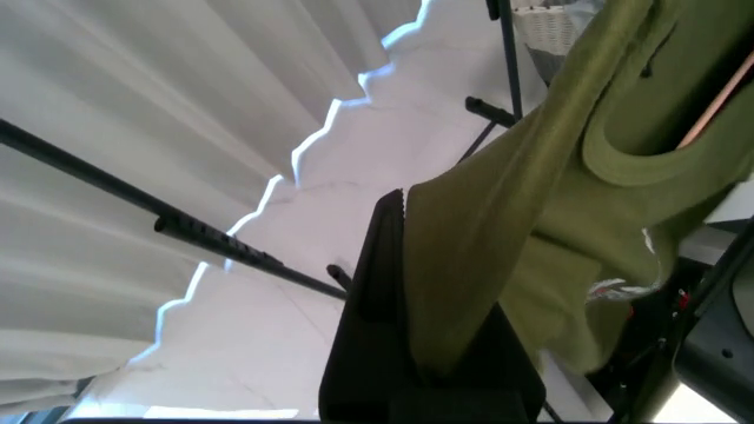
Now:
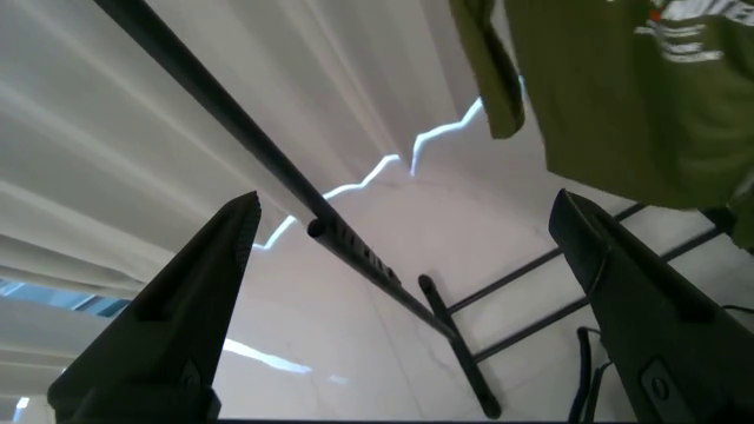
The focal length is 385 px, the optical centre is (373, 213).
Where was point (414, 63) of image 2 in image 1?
[258, 89]
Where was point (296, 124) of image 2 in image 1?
[170, 174]
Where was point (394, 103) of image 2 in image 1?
[255, 129]
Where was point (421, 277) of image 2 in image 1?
[328, 267]
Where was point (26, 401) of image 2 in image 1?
out of view
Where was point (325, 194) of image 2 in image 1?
[228, 231]
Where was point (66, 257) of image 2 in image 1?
out of view
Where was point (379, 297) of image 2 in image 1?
[302, 300]
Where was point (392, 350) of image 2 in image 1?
[326, 340]
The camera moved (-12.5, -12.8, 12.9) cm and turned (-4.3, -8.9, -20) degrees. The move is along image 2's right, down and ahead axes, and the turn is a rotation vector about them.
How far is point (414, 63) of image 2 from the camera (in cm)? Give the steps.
Match in image 1: (258, 89)
Lens distortion: small
With the camera's turn undone = (258, 89) rotated by (4.3, 8.9, 20) degrees = (371, 38)
Shift in x = 371 - 414 = -43 px
Pixels from centre = 371 - 373 = -2 px
Depth = (focal length * move right - pixels from centre * move ahead) / shift = (385 * (-12.5) - (-2) * 12.9) / (-43) = (-4812.5 - (-25.8)) / (-43) = -4786.7 / (-43) = 111.3 cm
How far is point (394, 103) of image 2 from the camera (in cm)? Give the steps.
Match in image 1: (255, 129)
Lens distortion: small
With the camera's turn undone = (255, 129) rotated by (4.3, 8.9, 20) degrees = (355, 76)
Shift in x = 355 - 394 = -39 px
Pixels from centre = 355 - 373 = -18 px
Depth = (focal length * move right - pixels from centre * move ahead) / shift = (385 * (-12.5) - (-18) * 12.9) / (-39) = (-4812.5 - (-232.2)) / (-39) = -4580.3 / (-39) = 117.4 cm
